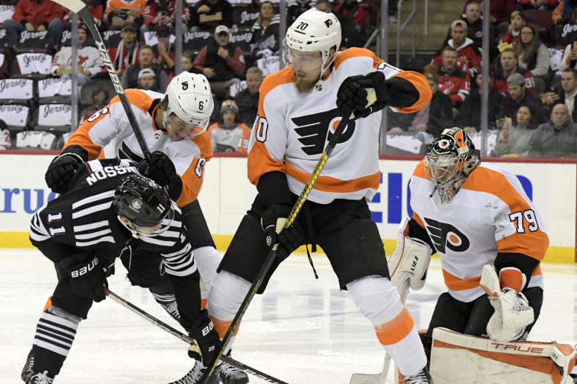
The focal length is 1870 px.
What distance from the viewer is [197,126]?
20.6 feet

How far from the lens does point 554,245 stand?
14267 mm

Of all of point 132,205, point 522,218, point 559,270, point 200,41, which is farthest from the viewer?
point 200,41

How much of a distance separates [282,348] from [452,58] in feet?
25.1

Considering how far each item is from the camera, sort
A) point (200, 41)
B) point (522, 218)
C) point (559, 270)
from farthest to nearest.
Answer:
point (200, 41) → point (559, 270) → point (522, 218)

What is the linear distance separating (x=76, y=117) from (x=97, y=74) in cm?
40

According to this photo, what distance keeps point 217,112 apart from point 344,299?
16.4ft

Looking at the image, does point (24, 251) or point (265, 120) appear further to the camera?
point (24, 251)

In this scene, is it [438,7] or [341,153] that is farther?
[438,7]

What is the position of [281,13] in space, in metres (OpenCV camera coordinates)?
(-0.06, -1.48, 15.46)

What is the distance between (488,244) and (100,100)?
8.99m

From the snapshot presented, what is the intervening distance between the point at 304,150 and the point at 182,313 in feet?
2.11

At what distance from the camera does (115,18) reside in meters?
16.4

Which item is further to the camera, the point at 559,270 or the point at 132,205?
the point at 559,270

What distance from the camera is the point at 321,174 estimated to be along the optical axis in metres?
5.79

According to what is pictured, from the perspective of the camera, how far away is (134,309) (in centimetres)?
625

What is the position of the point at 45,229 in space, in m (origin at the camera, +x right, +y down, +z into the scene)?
(-0.72, 0.11, 5.55)

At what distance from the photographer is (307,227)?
19.2 feet

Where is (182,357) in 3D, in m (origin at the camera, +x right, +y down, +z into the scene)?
(-0.43, 0.67, 7.53)

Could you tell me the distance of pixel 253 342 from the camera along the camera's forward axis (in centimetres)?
810

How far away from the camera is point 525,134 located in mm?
14516

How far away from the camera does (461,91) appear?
14.9 meters

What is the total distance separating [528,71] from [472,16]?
0.77 m
